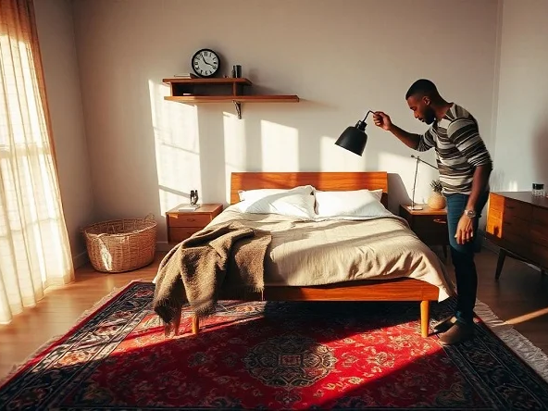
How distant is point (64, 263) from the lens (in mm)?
3375

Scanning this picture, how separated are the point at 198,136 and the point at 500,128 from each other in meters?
2.89

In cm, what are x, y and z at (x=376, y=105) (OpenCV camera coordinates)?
(97, -94, 383)

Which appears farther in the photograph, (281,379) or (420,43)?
(420,43)

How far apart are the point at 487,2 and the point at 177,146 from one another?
3182 millimetres

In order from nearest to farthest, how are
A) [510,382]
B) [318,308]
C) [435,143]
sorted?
[510,382] → [435,143] → [318,308]

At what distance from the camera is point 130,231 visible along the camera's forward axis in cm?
403

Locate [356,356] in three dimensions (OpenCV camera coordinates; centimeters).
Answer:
(44, 80, 213)

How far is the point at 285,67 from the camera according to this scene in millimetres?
3824

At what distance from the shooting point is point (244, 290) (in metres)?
2.29

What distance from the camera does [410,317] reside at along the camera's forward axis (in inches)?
102

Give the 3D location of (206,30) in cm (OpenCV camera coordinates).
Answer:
(-62, -163, 383)

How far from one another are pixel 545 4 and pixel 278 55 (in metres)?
2.21

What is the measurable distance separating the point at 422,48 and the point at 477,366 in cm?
286

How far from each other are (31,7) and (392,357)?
11.2 ft

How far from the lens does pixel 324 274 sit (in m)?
2.29

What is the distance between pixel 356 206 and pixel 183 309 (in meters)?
1.58

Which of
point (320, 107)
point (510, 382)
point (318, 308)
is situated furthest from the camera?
point (320, 107)

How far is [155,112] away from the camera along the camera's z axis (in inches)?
157

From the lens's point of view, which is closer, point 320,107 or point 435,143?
point 435,143

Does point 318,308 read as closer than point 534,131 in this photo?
Yes

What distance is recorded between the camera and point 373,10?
369 cm

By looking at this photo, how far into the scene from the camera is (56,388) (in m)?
1.96
